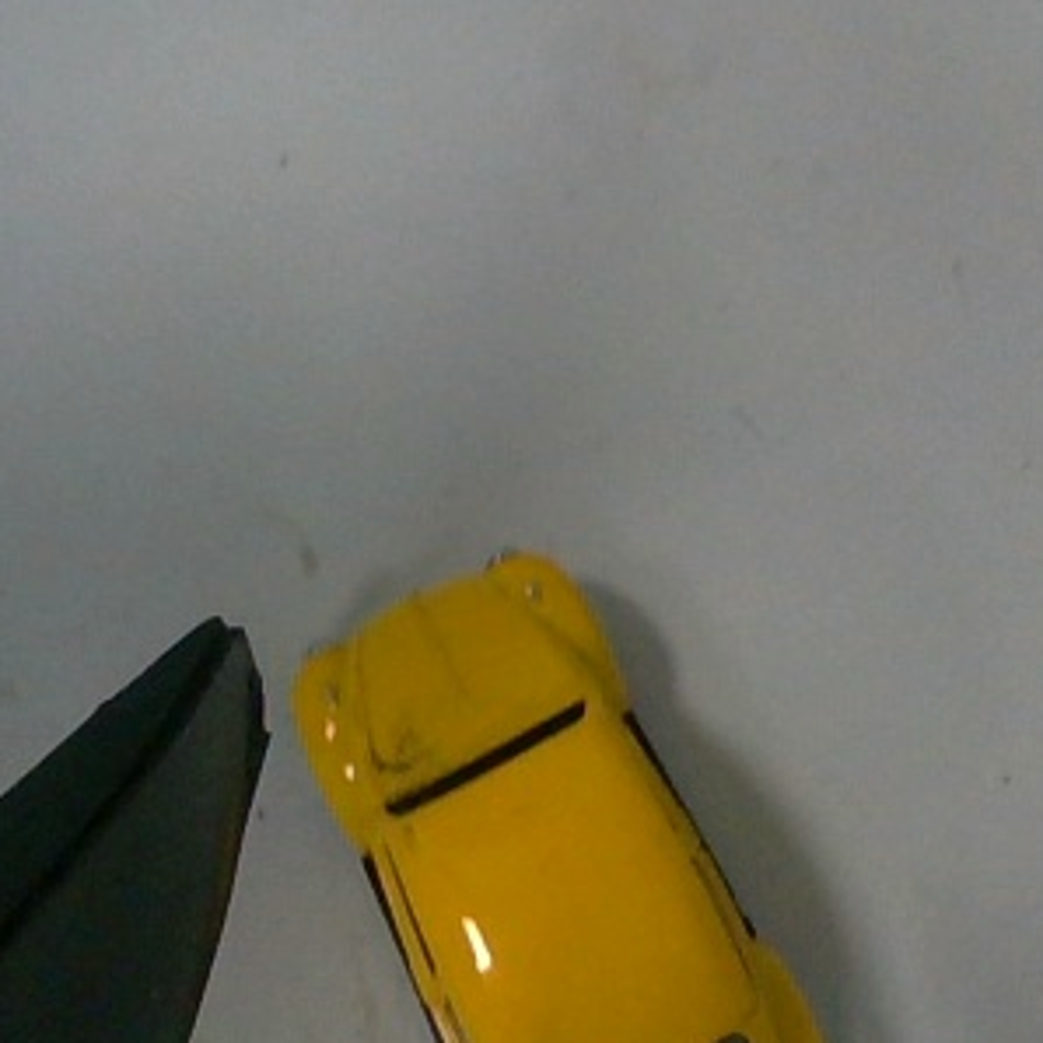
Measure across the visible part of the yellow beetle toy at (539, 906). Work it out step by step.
True size: about 4.1 cm
Edge pixels: (406, 965), (701, 835)
Size in the image = sqrt((701 - 406)^2 + (965 - 835)^2) = 322 px
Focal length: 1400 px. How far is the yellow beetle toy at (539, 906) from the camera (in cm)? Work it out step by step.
Depth = focal length * true size / size in the image = 1400 * 4.1 / 322 = 17.8 cm
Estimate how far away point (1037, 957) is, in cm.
20.3
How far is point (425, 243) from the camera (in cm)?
28.7
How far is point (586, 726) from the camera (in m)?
0.190
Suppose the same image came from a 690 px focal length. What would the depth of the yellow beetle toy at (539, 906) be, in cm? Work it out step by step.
Depth = focal length * true size / size in the image = 690 * 4.1 / 322 = 8.8 cm
